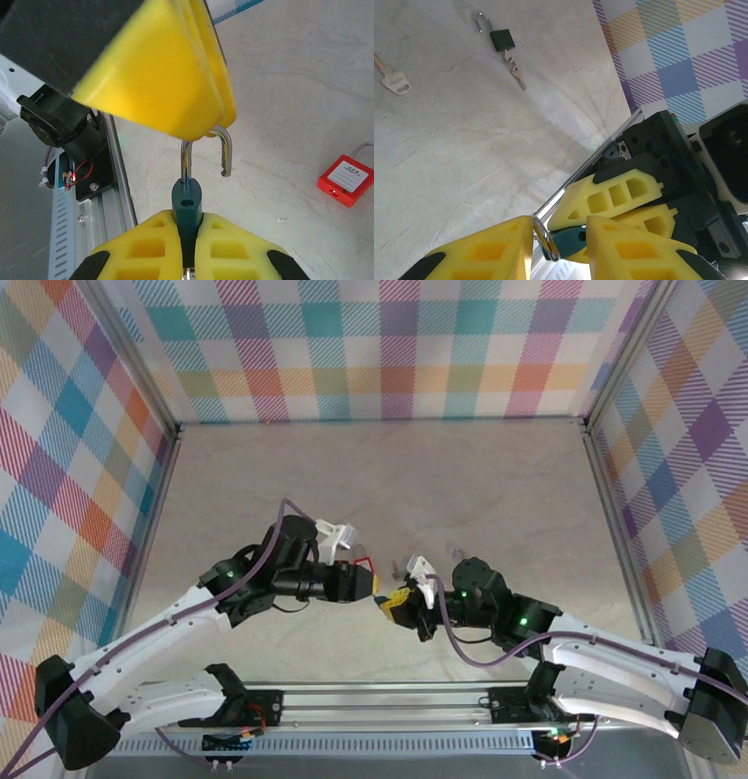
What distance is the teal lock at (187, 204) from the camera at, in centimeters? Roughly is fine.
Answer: Roughly 8 cm
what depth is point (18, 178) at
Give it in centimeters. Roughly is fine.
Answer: Roughly 45 cm
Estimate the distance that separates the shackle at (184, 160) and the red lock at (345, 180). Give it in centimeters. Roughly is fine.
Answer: Roughly 23 cm
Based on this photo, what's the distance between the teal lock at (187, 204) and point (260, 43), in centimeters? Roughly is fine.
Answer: Roughly 50 cm
